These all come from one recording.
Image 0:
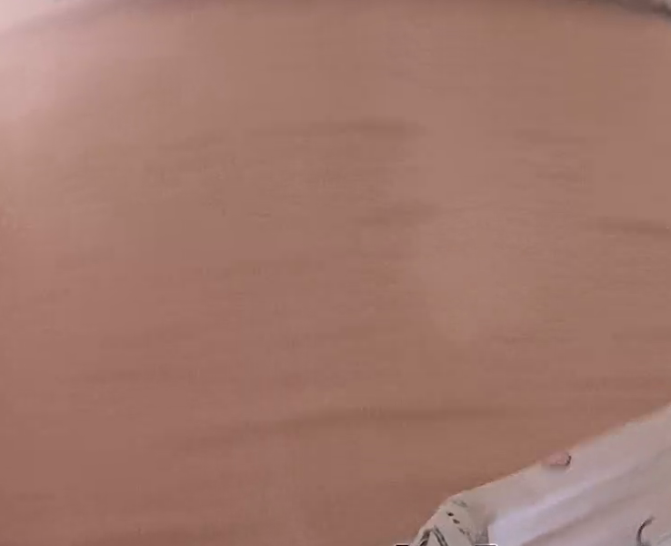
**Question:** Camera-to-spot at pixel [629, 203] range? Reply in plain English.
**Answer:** About 0.176 m.

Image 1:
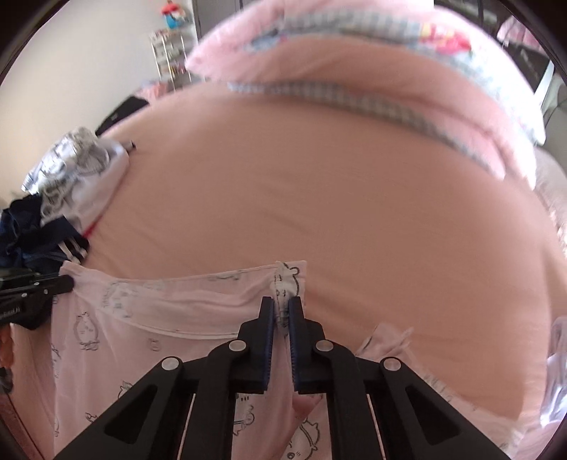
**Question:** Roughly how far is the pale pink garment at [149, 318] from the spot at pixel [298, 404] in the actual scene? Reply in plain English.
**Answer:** That's roughly 0.126 m.

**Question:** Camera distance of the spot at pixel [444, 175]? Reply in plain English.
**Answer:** Around 0.256 m.

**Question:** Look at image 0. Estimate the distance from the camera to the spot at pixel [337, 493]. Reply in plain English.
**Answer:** The camera is 0.107 m from the spot at pixel [337, 493].

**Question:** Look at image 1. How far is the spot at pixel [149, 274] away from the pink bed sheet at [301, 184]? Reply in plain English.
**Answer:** It's about 0.194 m.

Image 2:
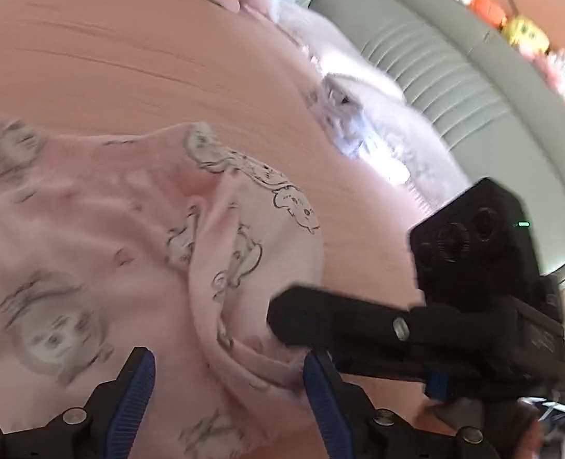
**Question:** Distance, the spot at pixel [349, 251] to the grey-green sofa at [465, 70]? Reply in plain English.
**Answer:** Somewhere around 0.937 m.

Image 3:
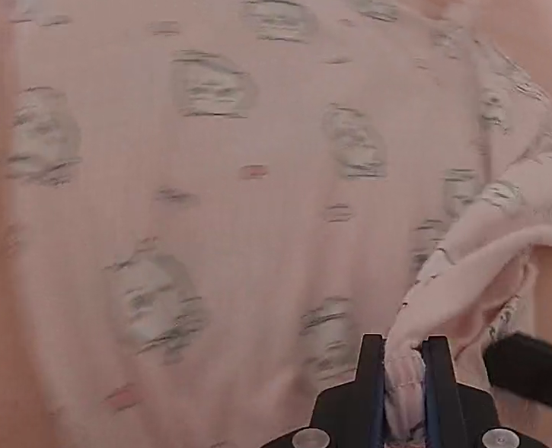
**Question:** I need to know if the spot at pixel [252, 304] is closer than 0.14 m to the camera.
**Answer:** no

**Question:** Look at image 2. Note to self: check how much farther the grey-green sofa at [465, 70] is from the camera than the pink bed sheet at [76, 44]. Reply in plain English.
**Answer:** 0.622 m, approximately.

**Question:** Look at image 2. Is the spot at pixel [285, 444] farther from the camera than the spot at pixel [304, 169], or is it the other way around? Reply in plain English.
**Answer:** The farther one is the spot at pixel [304, 169].

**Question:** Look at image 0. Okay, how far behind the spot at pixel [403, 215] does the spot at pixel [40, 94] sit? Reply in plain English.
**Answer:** About 0.094 m further away.

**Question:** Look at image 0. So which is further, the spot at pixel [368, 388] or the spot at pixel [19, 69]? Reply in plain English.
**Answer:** The spot at pixel [19, 69] is the farther one.

